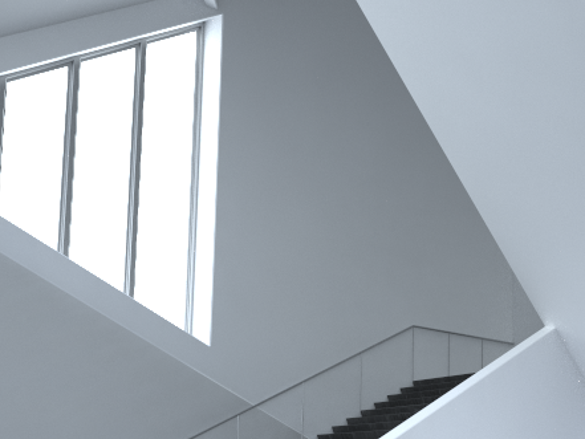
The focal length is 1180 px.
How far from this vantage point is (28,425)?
55.8ft

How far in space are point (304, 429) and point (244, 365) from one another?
1773mm

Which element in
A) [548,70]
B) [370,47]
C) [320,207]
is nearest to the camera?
[548,70]

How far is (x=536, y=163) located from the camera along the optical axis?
1344cm

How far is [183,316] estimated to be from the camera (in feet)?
65.7

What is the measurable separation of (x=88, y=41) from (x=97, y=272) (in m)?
3.64

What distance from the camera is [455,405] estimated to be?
45.9ft

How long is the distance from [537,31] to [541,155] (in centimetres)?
206

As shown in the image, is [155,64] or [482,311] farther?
[482,311]

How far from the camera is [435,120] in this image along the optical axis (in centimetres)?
1445

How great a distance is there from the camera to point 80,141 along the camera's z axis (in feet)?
62.9

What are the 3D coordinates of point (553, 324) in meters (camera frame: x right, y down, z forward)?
(3.68, 1.47, 16.37)

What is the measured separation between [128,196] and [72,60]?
92.6 inches

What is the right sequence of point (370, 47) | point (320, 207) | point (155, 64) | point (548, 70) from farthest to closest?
point (370, 47) → point (320, 207) → point (155, 64) → point (548, 70)

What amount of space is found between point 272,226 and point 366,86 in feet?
13.2

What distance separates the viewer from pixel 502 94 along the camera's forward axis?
508 inches

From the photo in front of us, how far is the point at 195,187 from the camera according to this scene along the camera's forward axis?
20.5 m

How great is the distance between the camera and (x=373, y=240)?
898 inches

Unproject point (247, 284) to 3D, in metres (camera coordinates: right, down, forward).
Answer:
(-0.78, 1.13, 20.36)

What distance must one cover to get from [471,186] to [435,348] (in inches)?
359

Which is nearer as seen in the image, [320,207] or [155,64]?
[155,64]

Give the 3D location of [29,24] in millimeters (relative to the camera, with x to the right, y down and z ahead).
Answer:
(-3914, -2896, 17945)
